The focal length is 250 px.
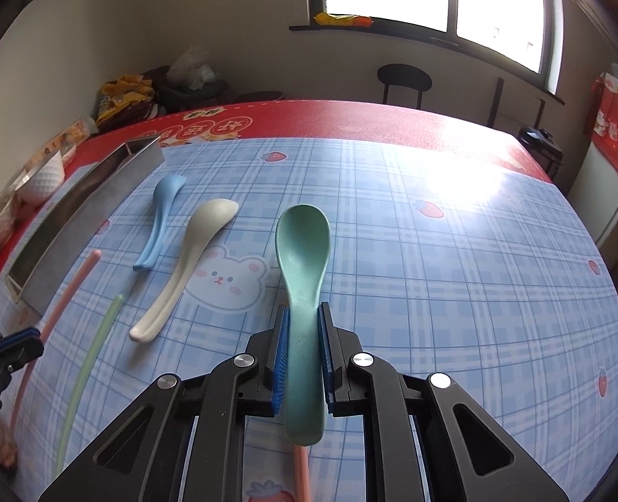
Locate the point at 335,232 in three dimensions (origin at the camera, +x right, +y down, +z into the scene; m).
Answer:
(0.021, -0.015, 0.193)

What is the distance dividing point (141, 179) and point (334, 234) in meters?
0.263

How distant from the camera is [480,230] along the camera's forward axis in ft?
0.632

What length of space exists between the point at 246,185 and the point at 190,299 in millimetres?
132

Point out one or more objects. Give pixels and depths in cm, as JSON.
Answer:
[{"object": "green spoon", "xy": [303, 244], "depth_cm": 16.2}]

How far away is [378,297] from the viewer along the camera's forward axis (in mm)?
155

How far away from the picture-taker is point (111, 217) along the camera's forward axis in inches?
8.84

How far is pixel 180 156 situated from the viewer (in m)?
0.303

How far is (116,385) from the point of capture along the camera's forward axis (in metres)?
0.109

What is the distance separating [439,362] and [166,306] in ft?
0.580

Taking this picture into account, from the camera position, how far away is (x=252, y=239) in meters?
0.191

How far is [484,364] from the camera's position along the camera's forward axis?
0.383 ft

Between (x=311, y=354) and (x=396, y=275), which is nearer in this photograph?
(x=311, y=354)

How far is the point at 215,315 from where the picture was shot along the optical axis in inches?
5.83

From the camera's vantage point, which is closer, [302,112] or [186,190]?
[186,190]

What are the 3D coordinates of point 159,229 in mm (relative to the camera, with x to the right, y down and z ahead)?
(-135, -19, 195)

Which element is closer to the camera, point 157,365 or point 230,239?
point 157,365

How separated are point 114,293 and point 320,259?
170 millimetres
